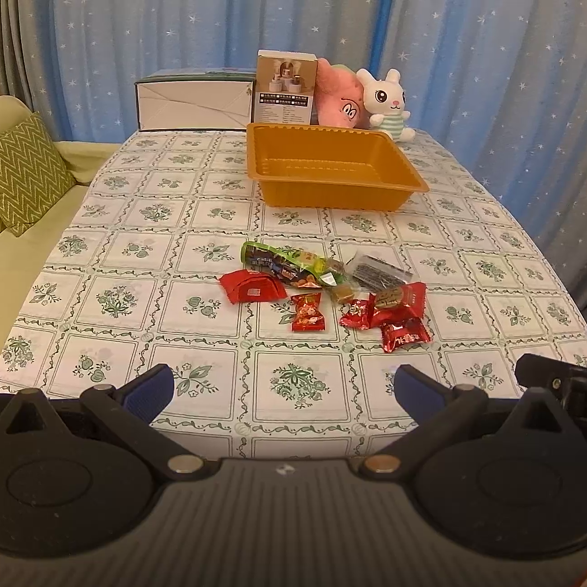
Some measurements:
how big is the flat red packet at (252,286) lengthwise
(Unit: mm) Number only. 64
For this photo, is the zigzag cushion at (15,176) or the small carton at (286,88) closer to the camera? small carton
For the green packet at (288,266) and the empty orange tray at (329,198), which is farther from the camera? empty orange tray
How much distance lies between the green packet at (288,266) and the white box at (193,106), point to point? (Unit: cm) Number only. 52.5
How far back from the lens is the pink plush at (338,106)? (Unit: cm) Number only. 69.9
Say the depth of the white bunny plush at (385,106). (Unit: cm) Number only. 67.2
